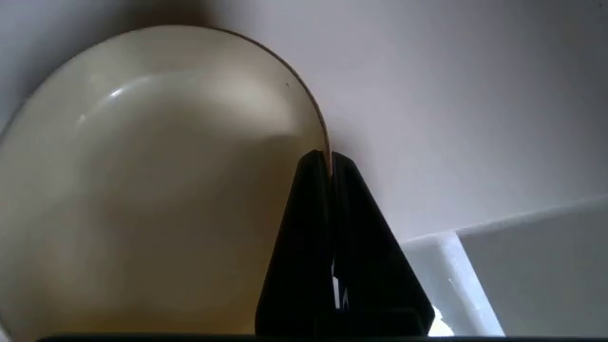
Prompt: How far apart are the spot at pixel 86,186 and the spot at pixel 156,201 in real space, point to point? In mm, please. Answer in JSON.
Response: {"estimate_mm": 35}

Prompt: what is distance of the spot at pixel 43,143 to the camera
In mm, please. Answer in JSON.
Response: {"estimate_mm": 147}

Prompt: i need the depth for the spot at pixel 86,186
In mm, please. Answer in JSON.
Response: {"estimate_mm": 156}

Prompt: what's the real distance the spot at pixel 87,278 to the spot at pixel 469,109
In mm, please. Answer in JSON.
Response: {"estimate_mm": 194}

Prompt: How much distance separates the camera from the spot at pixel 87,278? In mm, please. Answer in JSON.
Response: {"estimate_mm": 147}

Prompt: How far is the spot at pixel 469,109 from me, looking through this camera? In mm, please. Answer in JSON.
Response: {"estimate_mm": 141}

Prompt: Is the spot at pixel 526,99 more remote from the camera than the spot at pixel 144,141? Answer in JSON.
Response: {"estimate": false}

